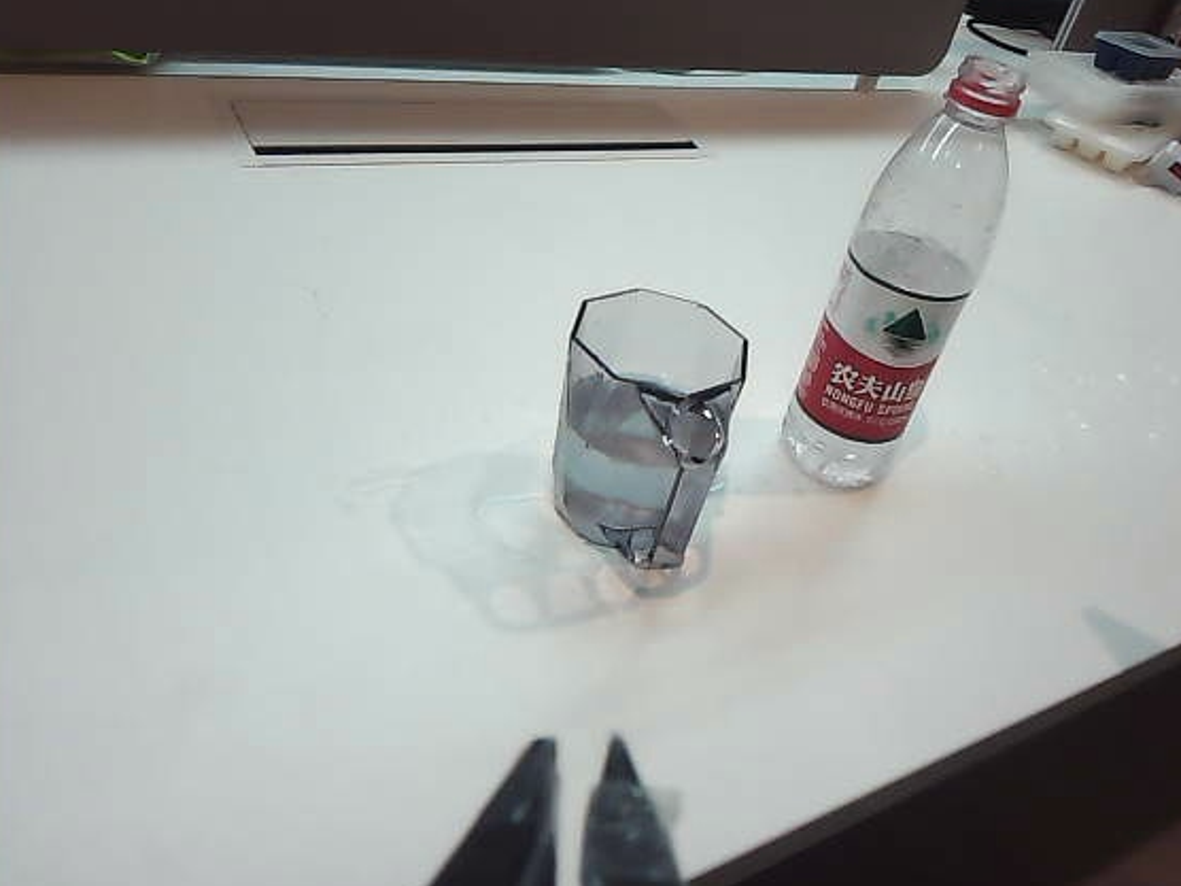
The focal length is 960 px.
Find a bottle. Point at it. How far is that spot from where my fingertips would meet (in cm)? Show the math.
Where the fingertips would meet: at (580, 778), depth ≈ 9.5 cm
Bottle: at (895, 315), depth ≈ 46.3 cm
Forward = object depth - fingertip depth = 46.3 - 9.5 = 36.8 cm
Right of the fingertips ≈ 11.5 cm
Down from the fingertips ≈ -7.4 cm
Distance = √(forward² + right² + down²) = √(36.8² + 11.5² + (-7.4)²) = 39.3 cm
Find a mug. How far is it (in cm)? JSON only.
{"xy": [640, 432], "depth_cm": 40.4}
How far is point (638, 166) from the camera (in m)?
0.82
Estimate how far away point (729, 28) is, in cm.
97.5
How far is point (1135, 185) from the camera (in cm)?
108.5
